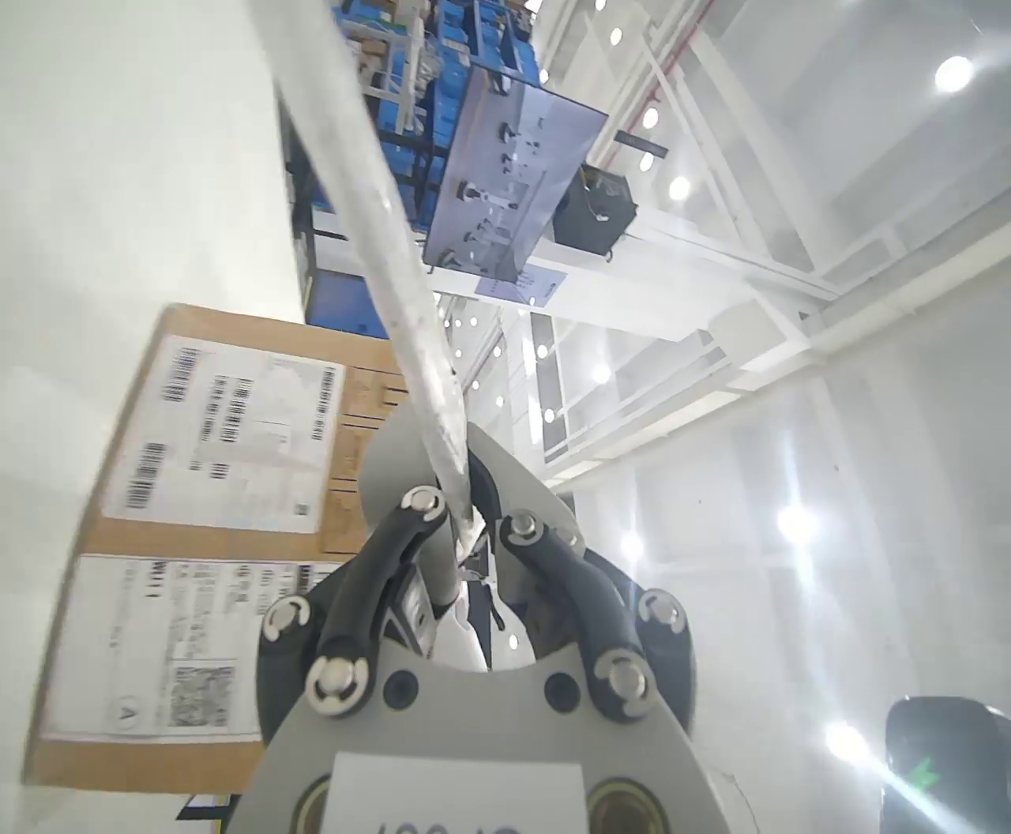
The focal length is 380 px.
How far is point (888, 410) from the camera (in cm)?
356.5
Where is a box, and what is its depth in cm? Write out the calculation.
Location: (223, 505)
Endpoints: (146, 790), (284, 322)
Span in pixels = √((284 − 146)² + (790 − 322)²) = 488 px
Real span ≈ 22.9 cm
Distance = focal length × real span ÷ span in pixels = 380 × 22.9 ÷ 488 = 17.8 cm
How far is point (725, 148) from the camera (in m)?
3.98
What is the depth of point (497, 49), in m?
3.78
